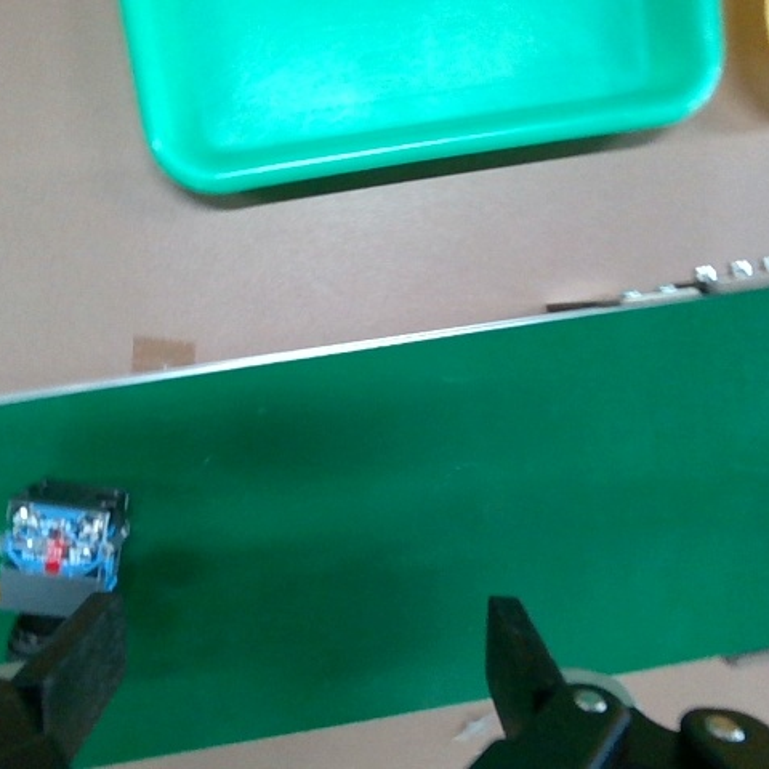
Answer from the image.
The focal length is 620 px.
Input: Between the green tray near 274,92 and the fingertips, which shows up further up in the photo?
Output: The green tray near 274,92.
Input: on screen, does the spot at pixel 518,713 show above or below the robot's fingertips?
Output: Below.
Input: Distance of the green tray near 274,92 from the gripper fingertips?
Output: 22.9 cm.
